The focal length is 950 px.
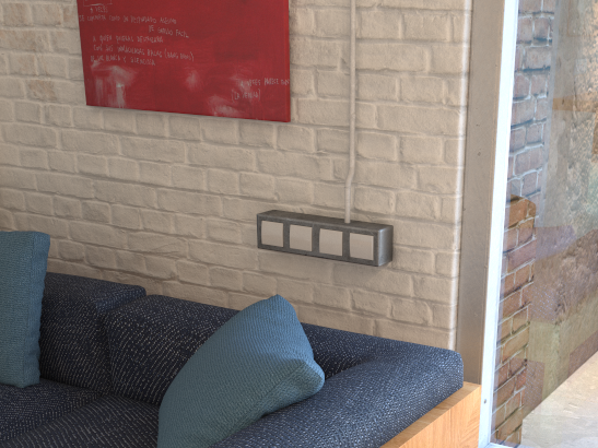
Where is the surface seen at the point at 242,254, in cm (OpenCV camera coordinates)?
(-17, 9, 294)

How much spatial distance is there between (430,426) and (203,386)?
0.51 metres

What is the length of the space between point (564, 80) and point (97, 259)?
1660 millimetres

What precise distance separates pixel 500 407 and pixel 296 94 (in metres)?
1.04

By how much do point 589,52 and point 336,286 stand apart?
938 mm

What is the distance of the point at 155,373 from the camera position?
2578 millimetres

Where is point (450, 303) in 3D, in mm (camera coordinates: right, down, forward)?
(411, 211, 2572)

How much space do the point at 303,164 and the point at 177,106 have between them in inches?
17.1

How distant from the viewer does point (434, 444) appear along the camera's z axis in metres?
2.13

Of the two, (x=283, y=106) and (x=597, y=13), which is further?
(x=283, y=106)

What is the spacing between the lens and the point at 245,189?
9.50 feet

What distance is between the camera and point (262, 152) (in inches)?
112

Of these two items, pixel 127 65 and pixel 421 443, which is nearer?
pixel 421 443

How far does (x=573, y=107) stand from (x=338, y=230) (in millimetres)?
693

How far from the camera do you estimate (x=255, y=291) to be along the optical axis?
2941 mm

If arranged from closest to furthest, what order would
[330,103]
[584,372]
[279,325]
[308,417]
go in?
[308,417] → [279,325] → [584,372] → [330,103]

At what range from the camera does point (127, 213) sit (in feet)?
10.4

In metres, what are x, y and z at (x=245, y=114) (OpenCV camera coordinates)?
(-0.14, -0.30, 2.81)

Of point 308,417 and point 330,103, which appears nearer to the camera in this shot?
point 308,417

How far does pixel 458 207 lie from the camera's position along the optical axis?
8.29 feet

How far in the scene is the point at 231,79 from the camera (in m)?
2.81

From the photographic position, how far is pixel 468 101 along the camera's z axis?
2493 mm

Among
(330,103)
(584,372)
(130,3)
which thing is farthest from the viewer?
(130,3)
